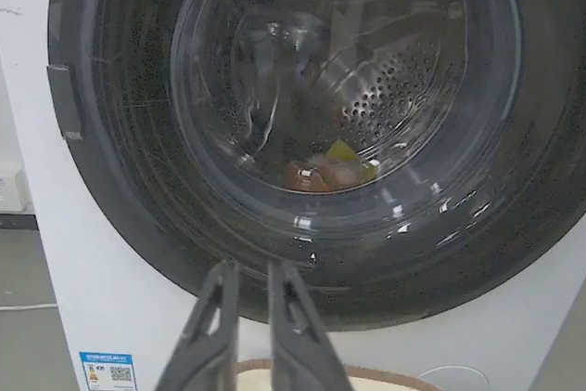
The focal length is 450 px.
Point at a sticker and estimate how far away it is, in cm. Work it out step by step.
Location: (111, 379)
Endpoints: (86, 385), (134, 377)
Apparent span = √((134 − 86)² + (385 − 377)²) = 49 px
Actual span ≈ 6.9 cm
Distance from the camera = focal length × actual span / apparent span = 450 × 6.9 / 49 = 63.4 cm
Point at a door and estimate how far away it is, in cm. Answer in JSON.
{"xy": [355, 63], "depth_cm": 43.2}
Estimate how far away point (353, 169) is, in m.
0.485
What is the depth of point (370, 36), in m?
0.418
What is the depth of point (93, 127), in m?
0.393
